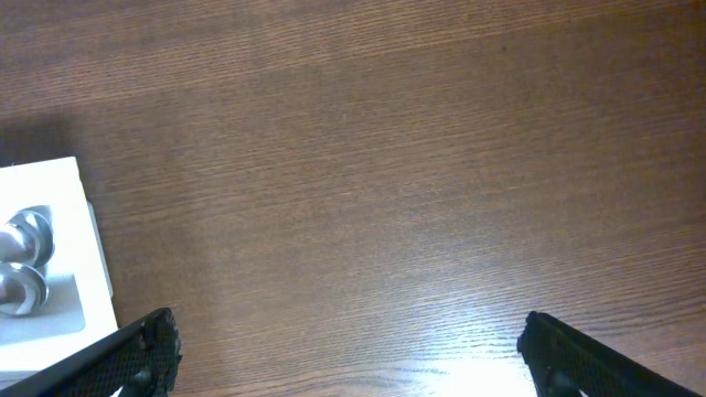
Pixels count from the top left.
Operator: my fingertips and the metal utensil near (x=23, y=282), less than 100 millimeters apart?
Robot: No
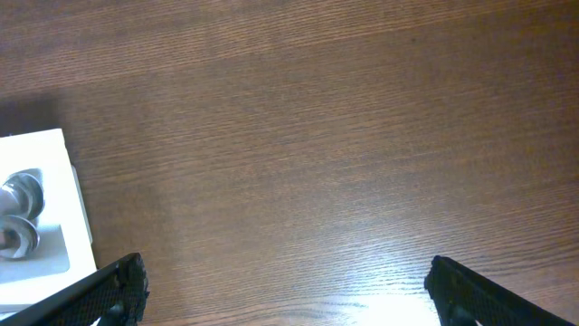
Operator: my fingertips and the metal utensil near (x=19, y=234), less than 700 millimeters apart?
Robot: Yes
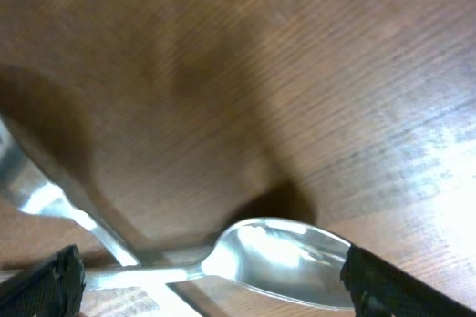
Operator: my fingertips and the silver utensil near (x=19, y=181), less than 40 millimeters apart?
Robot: No
